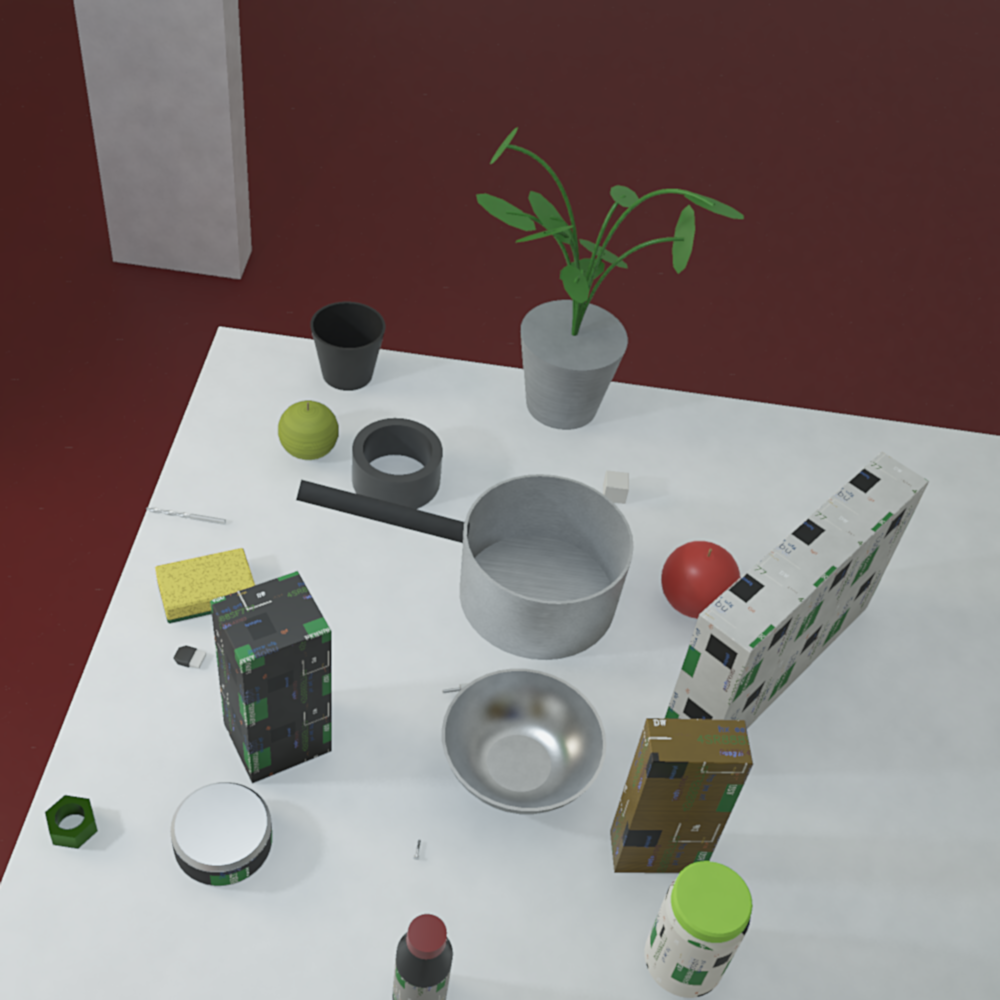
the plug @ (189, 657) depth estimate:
1.25 m
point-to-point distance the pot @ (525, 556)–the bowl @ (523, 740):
0.23 m
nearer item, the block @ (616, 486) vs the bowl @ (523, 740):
the bowl
